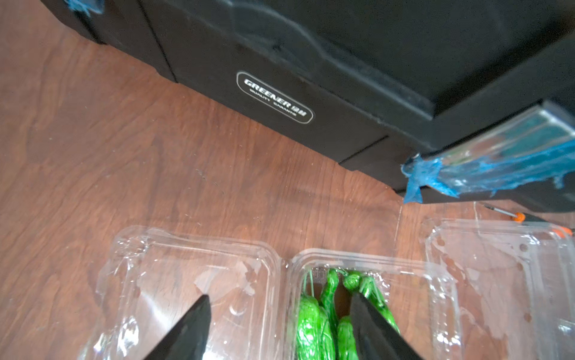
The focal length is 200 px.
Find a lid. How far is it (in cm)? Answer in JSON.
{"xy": [160, 269], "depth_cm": 16.2}
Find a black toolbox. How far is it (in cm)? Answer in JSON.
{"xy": [380, 81], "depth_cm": 9.4}
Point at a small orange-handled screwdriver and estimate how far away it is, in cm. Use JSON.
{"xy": [520, 216], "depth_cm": 24.7}
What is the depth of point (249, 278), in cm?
17.4
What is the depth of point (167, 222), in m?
0.168
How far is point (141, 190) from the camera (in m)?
0.168
